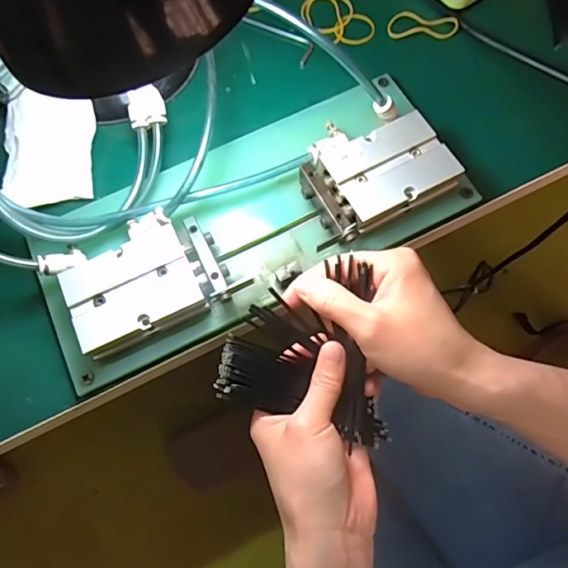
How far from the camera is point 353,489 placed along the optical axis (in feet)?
0.85

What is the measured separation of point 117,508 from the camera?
3.093 feet

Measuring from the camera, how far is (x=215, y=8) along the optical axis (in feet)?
0.59

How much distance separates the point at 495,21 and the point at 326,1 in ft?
0.45

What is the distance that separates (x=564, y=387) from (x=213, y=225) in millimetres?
225

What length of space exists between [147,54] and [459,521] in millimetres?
470

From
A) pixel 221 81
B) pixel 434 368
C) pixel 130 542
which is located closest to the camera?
pixel 434 368

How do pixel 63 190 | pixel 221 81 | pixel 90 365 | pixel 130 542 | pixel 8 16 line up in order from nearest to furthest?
pixel 8 16 → pixel 90 365 → pixel 63 190 → pixel 221 81 → pixel 130 542

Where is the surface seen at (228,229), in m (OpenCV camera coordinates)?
(-0.037, -0.036, 0.308)

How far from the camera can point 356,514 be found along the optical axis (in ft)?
0.83

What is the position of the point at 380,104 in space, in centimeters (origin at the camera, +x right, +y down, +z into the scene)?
(6.2, -11.5, 30.0)

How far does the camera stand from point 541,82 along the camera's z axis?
34.2 cm

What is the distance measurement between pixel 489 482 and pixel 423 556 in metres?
0.10

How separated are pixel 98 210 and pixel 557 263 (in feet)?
3.60

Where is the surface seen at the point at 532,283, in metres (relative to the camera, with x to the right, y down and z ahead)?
(0.579, -0.001, 1.093)

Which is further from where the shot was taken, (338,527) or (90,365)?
(90,365)

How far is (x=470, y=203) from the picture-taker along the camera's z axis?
309 millimetres

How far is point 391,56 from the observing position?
371 mm

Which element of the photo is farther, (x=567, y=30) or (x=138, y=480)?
(x=138, y=480)

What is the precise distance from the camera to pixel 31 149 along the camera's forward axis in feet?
1.08

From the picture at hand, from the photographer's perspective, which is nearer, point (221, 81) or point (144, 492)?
point (221, 81)

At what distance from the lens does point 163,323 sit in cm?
28.2

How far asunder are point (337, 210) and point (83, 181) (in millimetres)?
178
